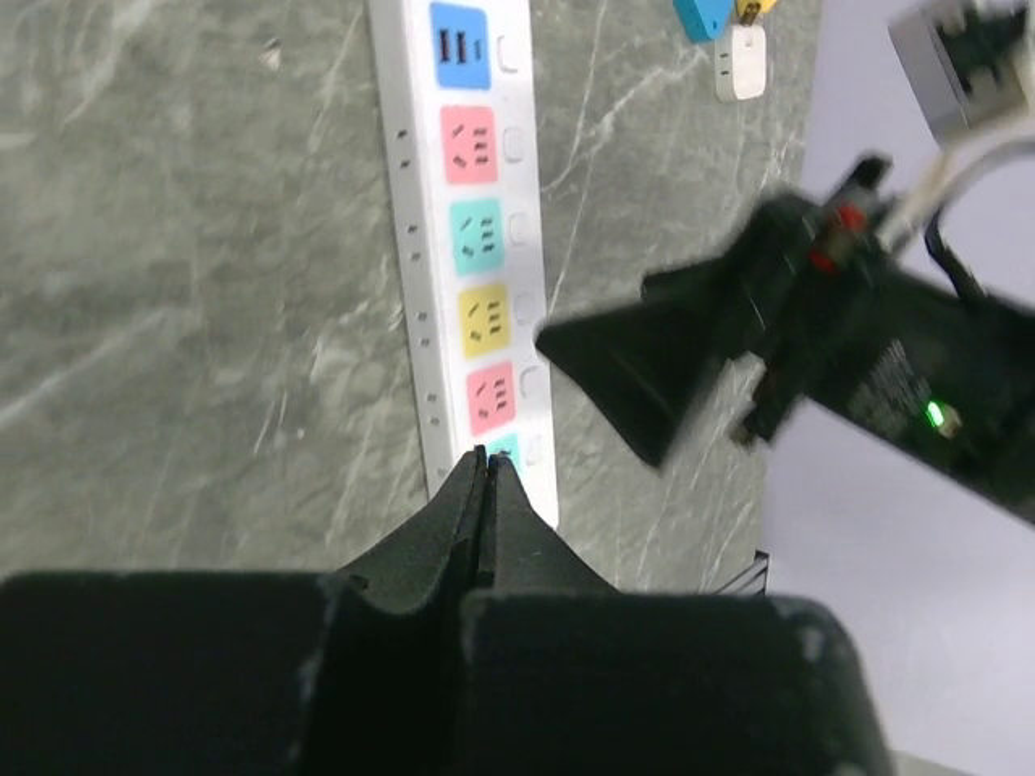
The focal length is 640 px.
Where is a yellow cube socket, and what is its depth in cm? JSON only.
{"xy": [482, 306], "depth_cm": 32.0}
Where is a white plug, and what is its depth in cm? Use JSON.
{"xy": [741, 68], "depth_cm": 50.9}
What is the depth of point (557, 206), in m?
0.395
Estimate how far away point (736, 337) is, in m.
0.190
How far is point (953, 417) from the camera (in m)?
0.196
